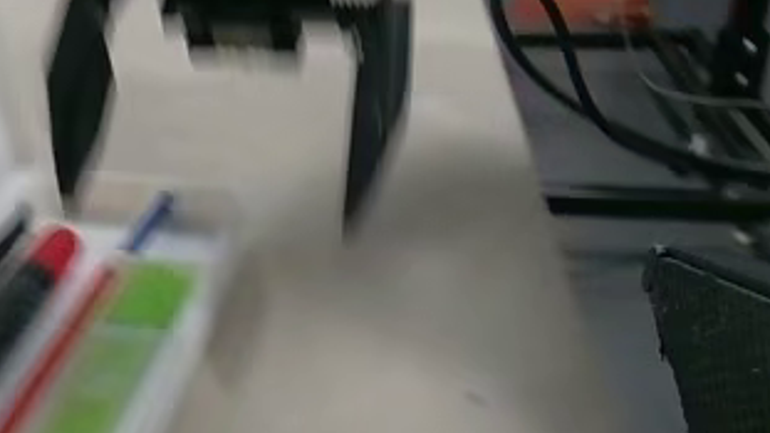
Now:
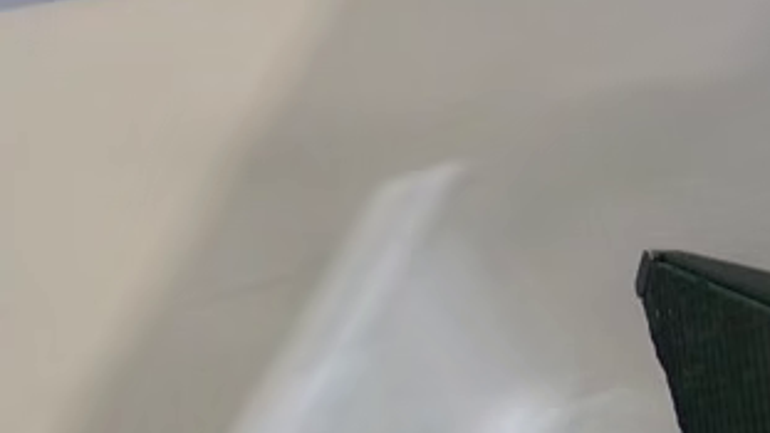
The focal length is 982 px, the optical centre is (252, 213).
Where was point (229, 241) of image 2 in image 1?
out of view
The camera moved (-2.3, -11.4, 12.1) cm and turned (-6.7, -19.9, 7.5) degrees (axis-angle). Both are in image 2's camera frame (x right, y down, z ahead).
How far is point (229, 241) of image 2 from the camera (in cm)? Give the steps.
Same point in image 1: out of view, so can't triangulate
Depth ≈ 44.0 cm
